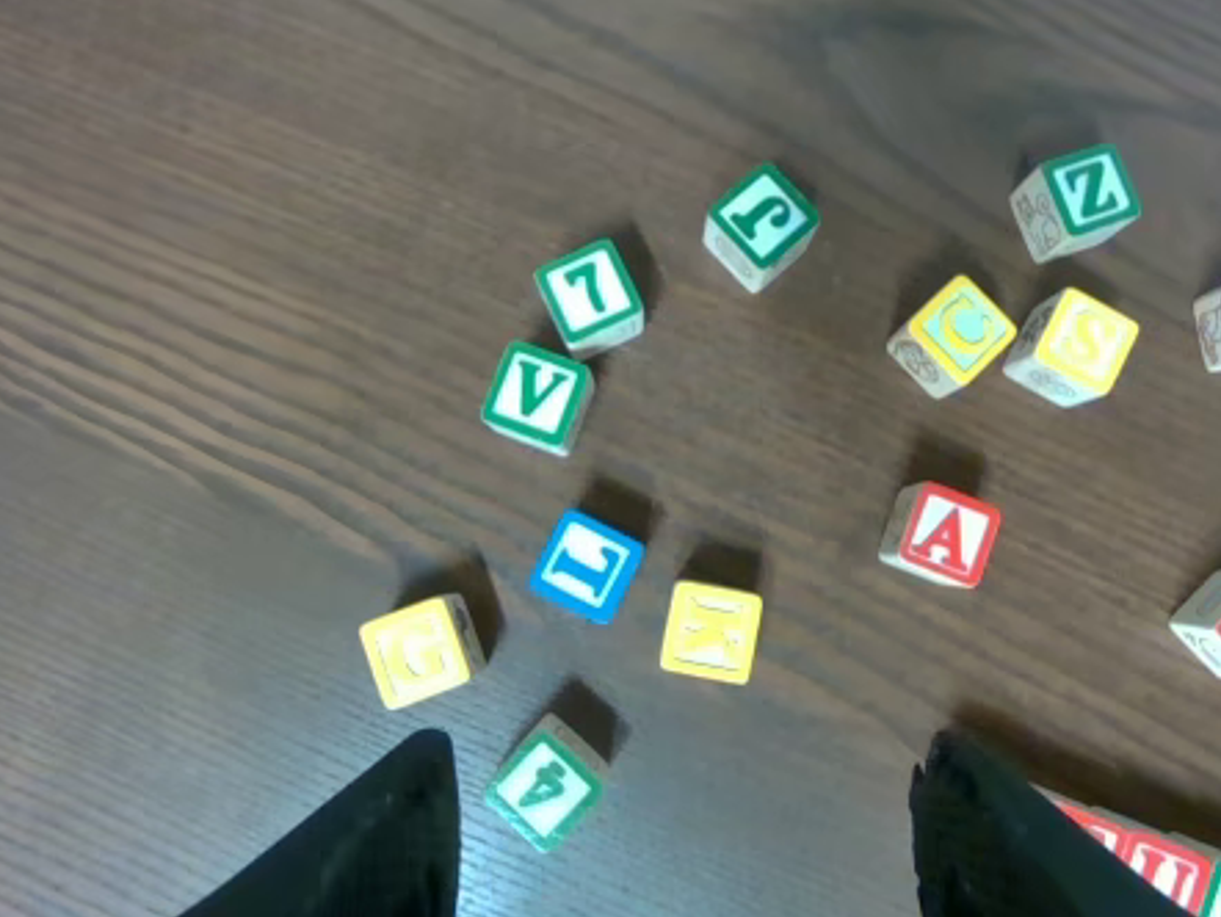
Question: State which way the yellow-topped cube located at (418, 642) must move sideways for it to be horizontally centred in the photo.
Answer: right

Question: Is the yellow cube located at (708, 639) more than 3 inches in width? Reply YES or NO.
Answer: NO

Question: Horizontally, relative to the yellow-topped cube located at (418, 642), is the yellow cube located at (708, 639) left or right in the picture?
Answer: right

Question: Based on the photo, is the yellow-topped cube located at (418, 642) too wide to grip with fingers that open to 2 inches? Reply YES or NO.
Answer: NO

